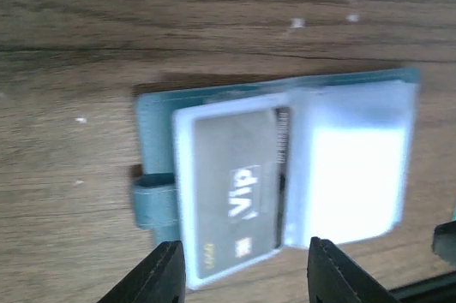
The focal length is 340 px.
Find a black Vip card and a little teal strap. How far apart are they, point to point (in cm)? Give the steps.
Black Vip card: at (240, 147), depth ≈ 15.8 cm
Little teal strap: at (153, 190), depth ≈ 15.3 cm
Difference across the image ≈ 4.4 cm
Depth difference = 15.8 − 15.3 = 0.5 cm
Straight-line distance = √(difference across the image² + depth difference²) = √(4.4² + 0.5²) = 4.4 cm
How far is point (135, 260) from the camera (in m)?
0.177
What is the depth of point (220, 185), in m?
0.159
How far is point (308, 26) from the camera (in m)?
0.169
